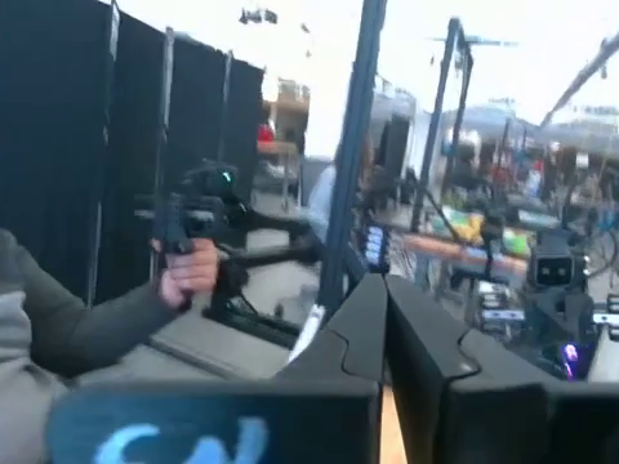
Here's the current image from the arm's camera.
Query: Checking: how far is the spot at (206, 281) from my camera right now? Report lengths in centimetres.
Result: 62.6
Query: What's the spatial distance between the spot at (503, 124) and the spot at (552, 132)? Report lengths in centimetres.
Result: 39.9
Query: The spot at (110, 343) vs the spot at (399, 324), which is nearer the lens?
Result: spot at (399, 324)
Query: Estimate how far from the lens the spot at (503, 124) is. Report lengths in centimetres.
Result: 335.6
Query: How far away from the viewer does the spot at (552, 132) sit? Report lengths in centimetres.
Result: 328.0
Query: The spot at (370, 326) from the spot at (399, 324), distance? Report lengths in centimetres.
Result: 1.1
